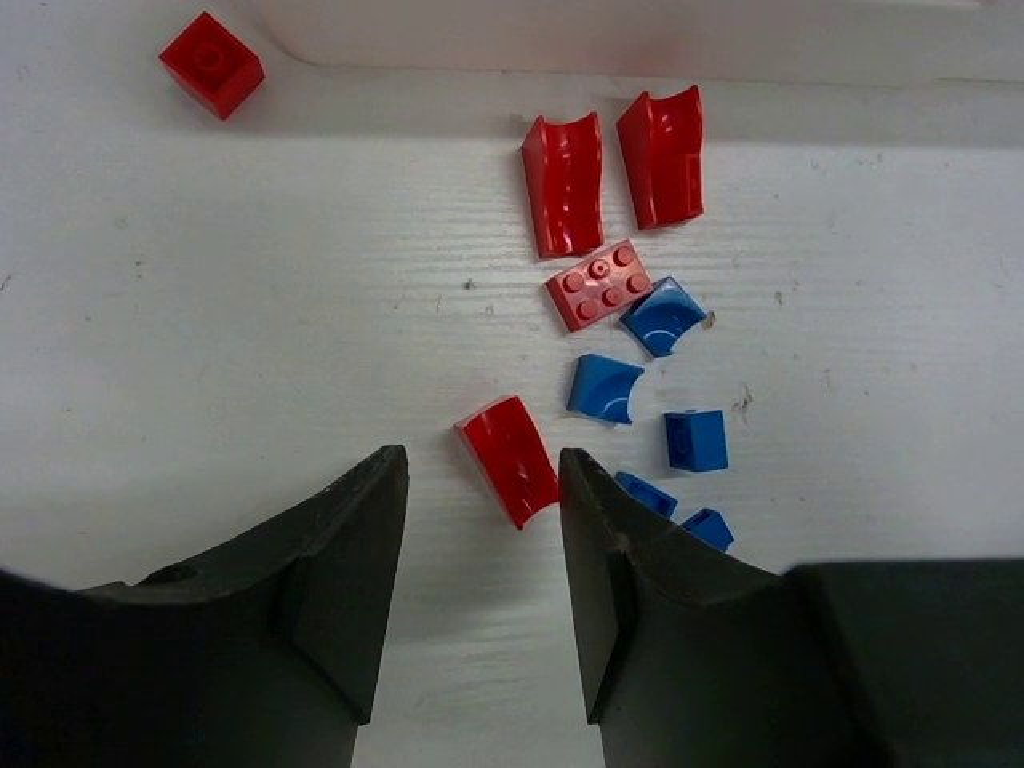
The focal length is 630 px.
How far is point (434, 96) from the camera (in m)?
0.167
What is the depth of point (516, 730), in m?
0.169
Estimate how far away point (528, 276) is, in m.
0.171
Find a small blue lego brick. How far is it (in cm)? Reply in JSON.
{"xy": [660, 319], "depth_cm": 17.3}
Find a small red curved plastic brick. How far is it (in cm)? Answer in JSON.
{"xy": [560, 152], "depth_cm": 16.0}
